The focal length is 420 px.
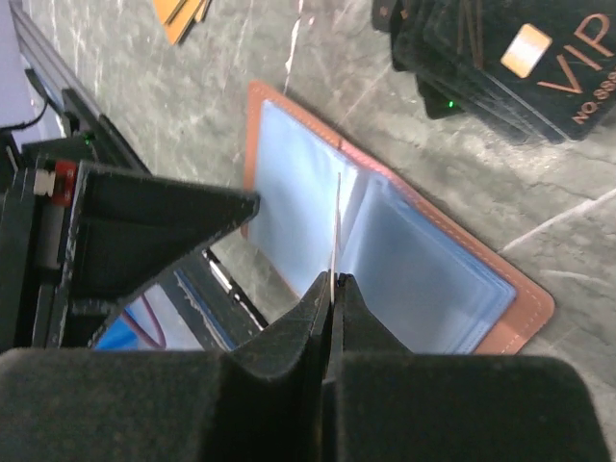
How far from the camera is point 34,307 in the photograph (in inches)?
7.47

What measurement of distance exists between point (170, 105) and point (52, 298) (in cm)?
16.6

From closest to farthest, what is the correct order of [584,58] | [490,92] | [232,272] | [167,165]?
[584,58]
[490,92]
[232,272]
[167,165]

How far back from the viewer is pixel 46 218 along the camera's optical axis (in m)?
0.19

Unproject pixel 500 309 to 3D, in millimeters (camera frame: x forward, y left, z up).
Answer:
(139, -67, -27)

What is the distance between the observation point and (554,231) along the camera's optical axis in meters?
0.12

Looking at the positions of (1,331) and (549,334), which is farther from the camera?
(1,331)

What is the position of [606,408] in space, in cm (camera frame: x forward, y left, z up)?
(12.3, -9.5, -5.7)

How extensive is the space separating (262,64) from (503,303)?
0.16m

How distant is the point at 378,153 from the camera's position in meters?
0.17

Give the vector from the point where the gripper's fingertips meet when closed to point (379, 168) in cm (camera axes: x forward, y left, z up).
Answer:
(1.7, -1.8, 4.3)

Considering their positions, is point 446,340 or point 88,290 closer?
point 446,340

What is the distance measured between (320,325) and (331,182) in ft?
0.33

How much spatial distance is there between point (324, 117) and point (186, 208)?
0.270 ft

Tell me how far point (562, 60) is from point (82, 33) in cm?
43.3

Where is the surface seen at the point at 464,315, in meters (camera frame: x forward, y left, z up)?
(0.151, -0.059, -0.032)

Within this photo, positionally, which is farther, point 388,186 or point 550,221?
point 388,186

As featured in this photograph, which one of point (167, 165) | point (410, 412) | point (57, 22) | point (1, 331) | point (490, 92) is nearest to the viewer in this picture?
point (410, 412)

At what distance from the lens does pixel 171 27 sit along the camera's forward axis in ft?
0.85

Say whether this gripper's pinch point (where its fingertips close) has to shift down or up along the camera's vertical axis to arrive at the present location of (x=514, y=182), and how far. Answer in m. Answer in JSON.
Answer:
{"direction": "up", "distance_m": 0.033}

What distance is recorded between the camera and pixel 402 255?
16.7 centimetres

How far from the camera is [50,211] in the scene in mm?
192

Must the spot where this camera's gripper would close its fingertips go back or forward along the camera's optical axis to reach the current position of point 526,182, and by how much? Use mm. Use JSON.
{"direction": "back", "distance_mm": 27}

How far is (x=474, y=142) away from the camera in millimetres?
131

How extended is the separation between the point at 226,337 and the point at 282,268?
0.468 feet

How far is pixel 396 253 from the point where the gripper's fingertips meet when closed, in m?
0.03

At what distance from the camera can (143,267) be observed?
0.684 ft
